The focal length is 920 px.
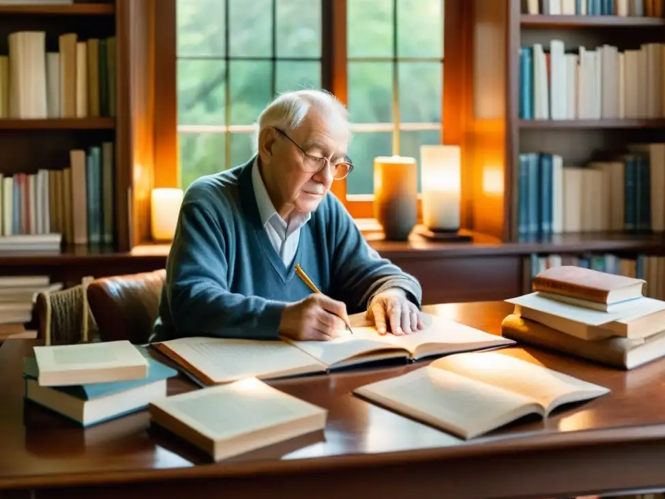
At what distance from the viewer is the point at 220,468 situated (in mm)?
1250

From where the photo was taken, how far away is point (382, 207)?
3491 millimetres

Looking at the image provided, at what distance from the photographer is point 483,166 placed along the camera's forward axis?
3713 mm

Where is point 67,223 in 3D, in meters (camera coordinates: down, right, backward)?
(-0.10, -0.98, -3.38)

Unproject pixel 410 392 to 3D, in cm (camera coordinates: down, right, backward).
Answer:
(24, 13, -155)

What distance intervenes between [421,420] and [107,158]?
2.22m

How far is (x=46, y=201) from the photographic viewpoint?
3.36 m

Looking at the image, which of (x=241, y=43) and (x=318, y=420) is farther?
(x=241, y=43)

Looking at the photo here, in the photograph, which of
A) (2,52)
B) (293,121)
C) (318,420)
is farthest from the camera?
(2,52)

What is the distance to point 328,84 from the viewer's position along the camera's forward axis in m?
3.78

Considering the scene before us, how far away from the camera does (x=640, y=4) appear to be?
11.9ft

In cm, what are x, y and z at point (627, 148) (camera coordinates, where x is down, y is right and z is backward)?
(-42, 124, -386)

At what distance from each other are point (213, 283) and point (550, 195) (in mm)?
1956

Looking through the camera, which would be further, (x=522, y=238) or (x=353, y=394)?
(x=522, y=238)

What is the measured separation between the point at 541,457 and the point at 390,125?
2601 mm

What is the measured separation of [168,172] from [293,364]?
2125 millimetres

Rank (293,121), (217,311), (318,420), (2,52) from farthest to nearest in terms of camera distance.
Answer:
(2,52)
(293,121)
(217,311)
(318,420)

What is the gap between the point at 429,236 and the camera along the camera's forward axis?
11.5 feet

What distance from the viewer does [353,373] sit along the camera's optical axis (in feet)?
5.69

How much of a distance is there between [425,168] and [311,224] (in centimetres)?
117

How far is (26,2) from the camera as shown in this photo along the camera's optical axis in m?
3.22

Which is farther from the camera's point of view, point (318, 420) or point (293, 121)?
point (293, 121)

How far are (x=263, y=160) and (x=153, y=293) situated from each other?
0.46m
